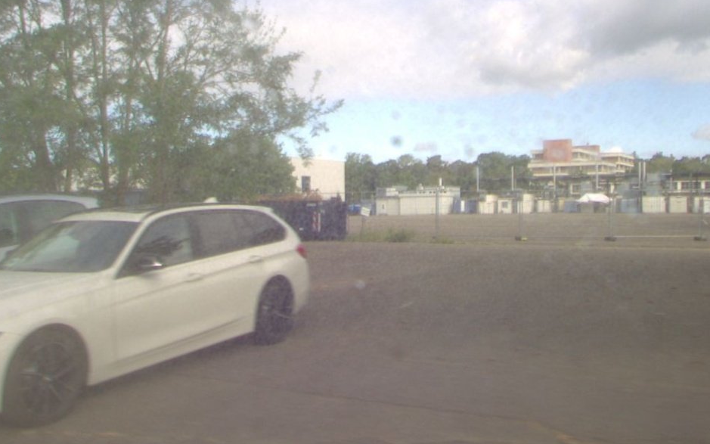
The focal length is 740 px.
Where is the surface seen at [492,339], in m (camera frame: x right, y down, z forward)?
(1.40, 1.15, 7.66)

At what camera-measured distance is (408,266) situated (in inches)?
576

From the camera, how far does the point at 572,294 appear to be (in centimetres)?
1037

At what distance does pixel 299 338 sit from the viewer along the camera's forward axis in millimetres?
7866

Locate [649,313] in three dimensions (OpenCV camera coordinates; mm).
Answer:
(3457, 1035, 8871)

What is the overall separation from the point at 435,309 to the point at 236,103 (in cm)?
1119

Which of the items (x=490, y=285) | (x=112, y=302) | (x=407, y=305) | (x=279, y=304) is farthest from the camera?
(x=490, y=285)

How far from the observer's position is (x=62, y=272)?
5.76m

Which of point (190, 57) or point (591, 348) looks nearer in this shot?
point (591, 348)

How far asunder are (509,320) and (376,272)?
16.9 ft

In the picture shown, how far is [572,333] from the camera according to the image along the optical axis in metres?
7.75

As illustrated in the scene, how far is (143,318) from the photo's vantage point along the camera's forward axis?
234 inches

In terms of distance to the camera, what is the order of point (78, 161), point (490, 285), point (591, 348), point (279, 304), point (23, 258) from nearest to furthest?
1. point (23, 258)
2. point (591, 348)
3. point (279, 304)
4. point (490, 285)
5. point (78, 161)

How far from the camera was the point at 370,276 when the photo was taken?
13.0m

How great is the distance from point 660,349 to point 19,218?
6699 millimetres

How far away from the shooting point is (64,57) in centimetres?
1447

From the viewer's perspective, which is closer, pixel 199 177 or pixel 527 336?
pixel 527 336

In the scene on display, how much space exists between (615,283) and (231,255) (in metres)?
6.84

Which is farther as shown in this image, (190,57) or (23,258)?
(190,57)

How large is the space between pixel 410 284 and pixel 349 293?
1.19m

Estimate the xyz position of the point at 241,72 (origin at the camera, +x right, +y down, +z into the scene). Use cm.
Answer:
(-312, -391, 2010)

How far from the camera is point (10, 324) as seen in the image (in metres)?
4.97

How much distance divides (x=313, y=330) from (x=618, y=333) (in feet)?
10.6
